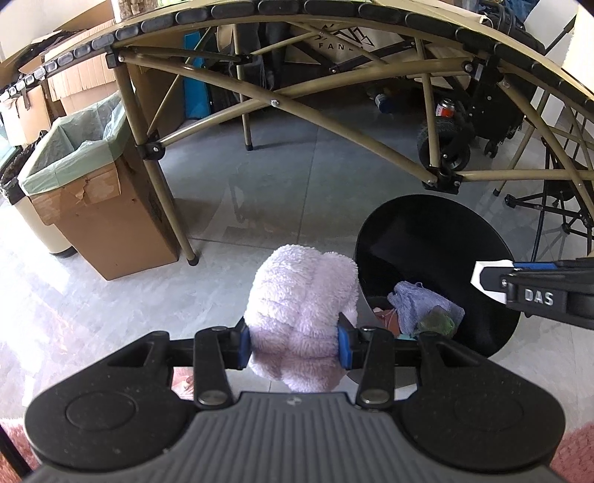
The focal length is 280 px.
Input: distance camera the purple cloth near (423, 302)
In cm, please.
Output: approximately 42 cm
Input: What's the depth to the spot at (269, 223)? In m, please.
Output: approximately 0.65 m
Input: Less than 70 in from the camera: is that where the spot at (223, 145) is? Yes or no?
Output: yes
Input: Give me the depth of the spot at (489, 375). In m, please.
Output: approximately 0.06 m
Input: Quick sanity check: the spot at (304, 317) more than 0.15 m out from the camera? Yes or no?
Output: no
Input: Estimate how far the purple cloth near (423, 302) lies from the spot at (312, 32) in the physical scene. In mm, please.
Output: approximately 605 mm
